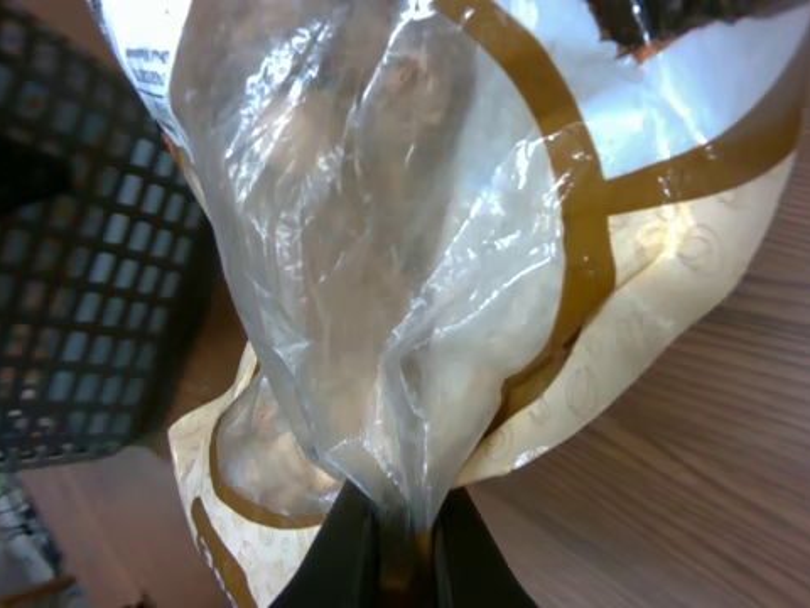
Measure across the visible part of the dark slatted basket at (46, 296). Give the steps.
Actual size ≈ 35.8 cm
Opposite edges: (51, 32), (51, 463)
Apparent size = 463 - 32 = 431 px
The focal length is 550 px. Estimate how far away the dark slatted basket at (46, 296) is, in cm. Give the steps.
Distance = focal length · actual size / apparent size = 550 · 35.8 / 431 = 45.7 cm
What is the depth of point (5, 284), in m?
0.419
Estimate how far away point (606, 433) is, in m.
0.329
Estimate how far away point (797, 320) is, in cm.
28.8
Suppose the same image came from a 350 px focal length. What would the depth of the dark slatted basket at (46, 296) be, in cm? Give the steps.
Distance = focal length · actual size / apparent size = 350 · 35.8 / 431 = 29.1 cm
